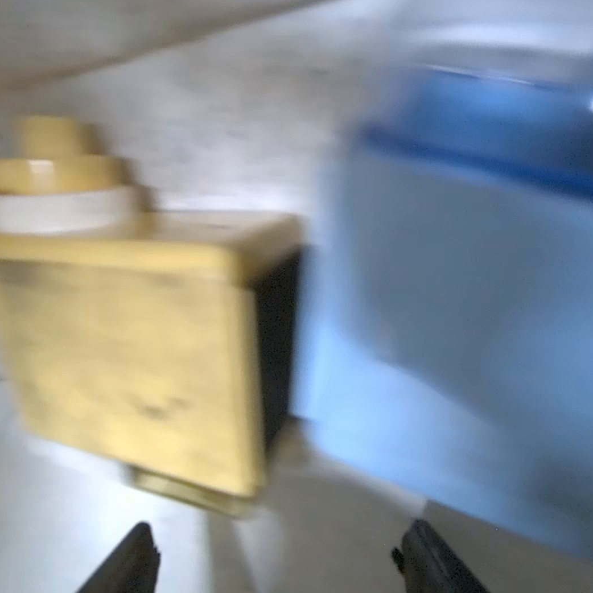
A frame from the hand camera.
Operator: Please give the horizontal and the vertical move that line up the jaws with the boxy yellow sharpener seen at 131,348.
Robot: left 0.034 m, up 0.047 m
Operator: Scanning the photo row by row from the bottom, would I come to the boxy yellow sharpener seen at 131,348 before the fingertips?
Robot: no
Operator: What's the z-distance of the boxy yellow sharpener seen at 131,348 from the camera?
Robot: approximately 0.083 m
